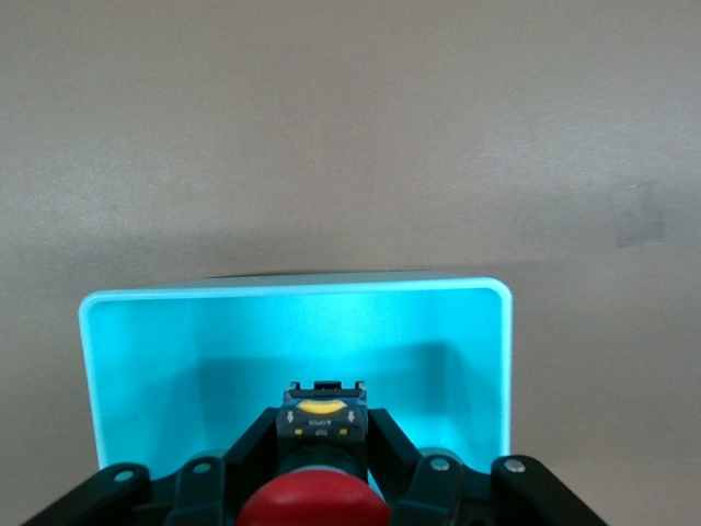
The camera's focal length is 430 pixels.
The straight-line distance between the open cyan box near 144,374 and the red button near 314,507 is 106 millimeters.
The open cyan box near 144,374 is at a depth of 167 millimeters.
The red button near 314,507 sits 93 millimeters from the camera.
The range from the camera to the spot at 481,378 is 162 millimeters.
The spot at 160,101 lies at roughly 197 millimeters from the camera.
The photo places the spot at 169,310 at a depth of 185 millimeters.
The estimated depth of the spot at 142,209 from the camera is 203 millimeters.
